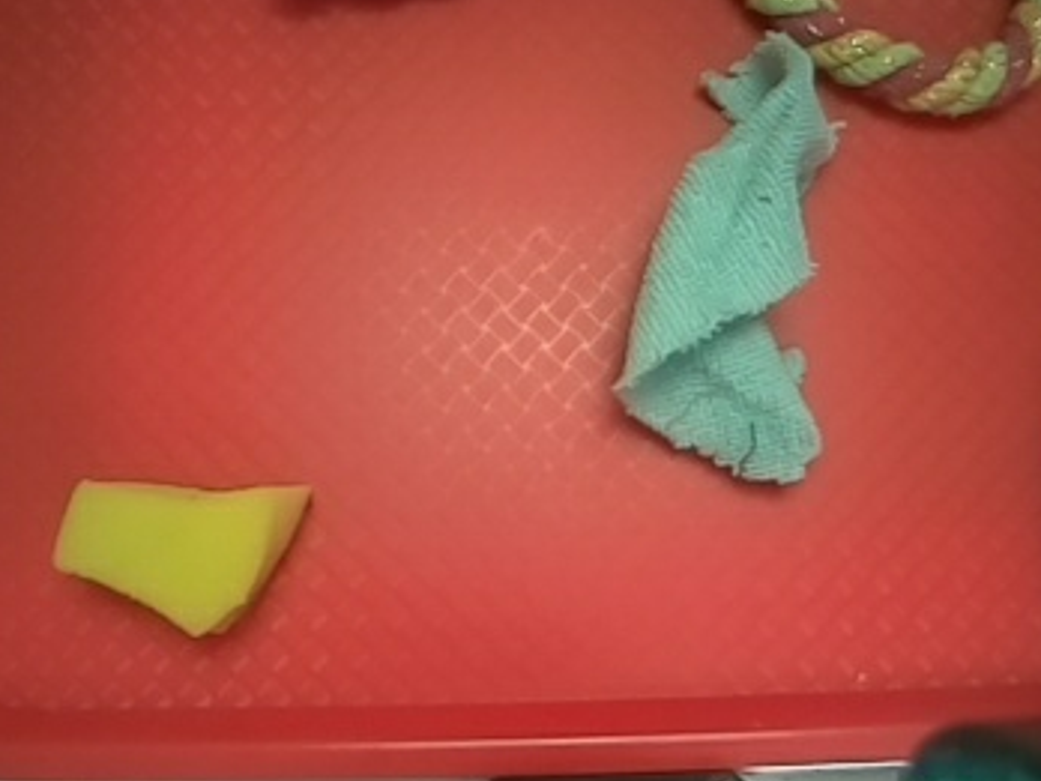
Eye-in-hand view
<question>Move the crumpled light-green cloth near column 731, row 288, not the camera: which way, horizontally, gets it centred in the image?</question>
<answer>Left</answer>
<question>Going by the image alone, is the yellow sponge on the right or the left of the crumpled light-green cloth near column 731, row 288?</question>
<answer>Left</answer>
<question>In comparison with the crumpled light-green cloth near column 731, row 288, is the red tray near column 381, row 689 positioned left or right in the photo?</question>
<answer>Left</answer>
<question>To get the red tray near column 381, row 689 to the crumpled light-green cloth near column 731, row 288, which way does it have to go in the frame: down or up?</question>
<answer>Up</answer>
<question>Can you confirm whether the yellow sponge is wider than 1.9 cm?</question>
<answer>Yes</answer>
<question>The red tray near column 381, row 689 won't move. To reach it, does the yellow sponge go up or down in the image?</question>
<answer>Down</answer>
